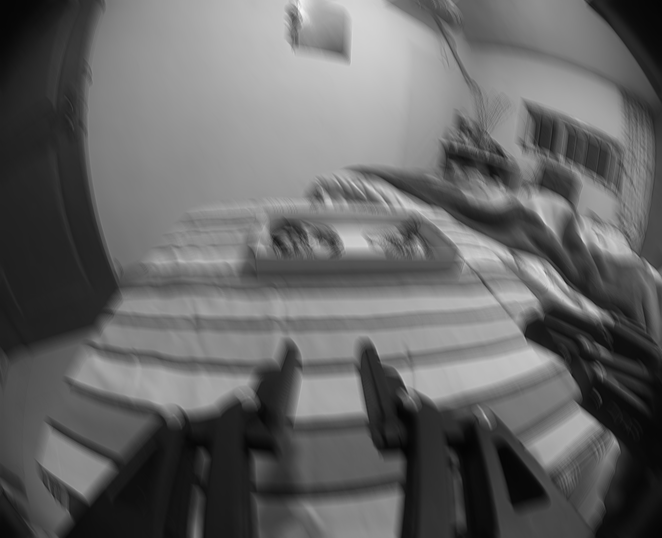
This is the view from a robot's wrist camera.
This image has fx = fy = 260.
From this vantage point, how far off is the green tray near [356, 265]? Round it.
About 12 inches.
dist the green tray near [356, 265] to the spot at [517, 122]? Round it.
About 108 inches.
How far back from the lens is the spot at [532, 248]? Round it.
About 21 inches.
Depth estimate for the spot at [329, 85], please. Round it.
About 46 inches.
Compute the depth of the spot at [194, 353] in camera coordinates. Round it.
About 8 inches.
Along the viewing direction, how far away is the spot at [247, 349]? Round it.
About 8 inches.
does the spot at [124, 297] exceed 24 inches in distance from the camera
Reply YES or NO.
NO.
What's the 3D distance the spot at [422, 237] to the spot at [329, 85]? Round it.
About 53 inches.
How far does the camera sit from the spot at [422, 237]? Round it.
About 17 inches.
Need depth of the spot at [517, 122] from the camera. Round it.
About 63 inches.
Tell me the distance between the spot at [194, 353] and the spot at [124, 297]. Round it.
About 6 inches.
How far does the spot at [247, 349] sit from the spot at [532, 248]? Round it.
About 29 inches.
